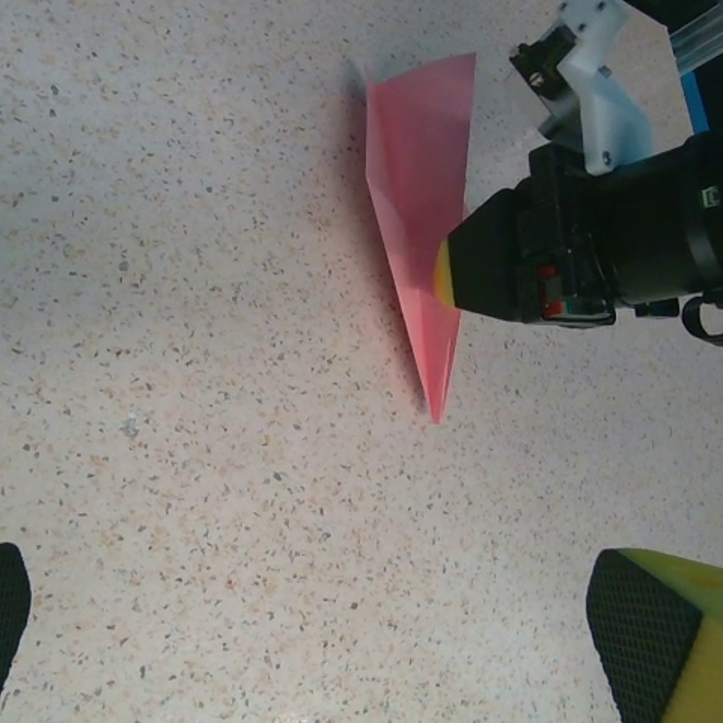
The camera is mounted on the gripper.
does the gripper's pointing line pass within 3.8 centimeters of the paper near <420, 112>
no
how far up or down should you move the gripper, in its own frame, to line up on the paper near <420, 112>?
4.6 centimeters up
